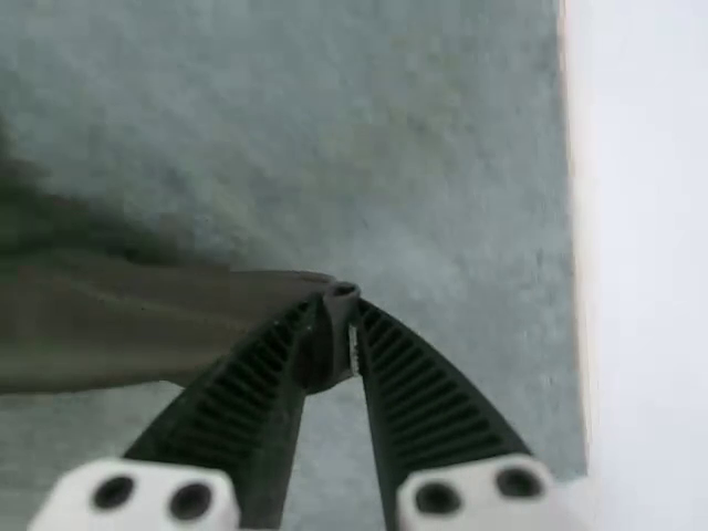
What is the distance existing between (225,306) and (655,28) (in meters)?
0.25

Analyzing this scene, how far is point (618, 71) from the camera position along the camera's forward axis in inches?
10.49

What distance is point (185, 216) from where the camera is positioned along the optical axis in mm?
205

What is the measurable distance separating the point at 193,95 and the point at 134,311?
87 mm

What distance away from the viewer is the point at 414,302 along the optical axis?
26.0cm

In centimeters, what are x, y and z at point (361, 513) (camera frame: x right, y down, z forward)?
(0.7, 14.1, 27.9)

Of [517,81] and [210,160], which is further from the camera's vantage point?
[517,81]

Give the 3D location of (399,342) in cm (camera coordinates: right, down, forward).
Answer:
(1.2, 1.9, 11.5)

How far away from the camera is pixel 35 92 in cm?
17.8

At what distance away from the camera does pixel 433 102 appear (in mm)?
244

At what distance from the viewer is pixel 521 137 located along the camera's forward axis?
0.27 metres

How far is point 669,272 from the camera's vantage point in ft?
0.92

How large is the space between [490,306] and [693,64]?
153mm

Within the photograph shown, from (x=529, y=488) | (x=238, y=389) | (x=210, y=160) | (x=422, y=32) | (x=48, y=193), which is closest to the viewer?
(x=529, y=488)

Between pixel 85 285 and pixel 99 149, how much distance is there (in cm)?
5.1

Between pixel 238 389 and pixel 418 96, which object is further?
pixel 418 96

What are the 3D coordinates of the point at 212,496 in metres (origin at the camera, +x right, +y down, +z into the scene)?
(-0.020, 0.035, 0.073)

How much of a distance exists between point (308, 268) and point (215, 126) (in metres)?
0.07

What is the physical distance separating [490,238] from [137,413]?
19.1 centimetres

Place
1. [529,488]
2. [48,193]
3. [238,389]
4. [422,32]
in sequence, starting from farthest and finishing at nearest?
[422,32], [48,193], [238,389], [529,488]

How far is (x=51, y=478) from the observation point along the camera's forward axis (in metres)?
0.20

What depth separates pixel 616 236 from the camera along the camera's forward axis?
29.8cm
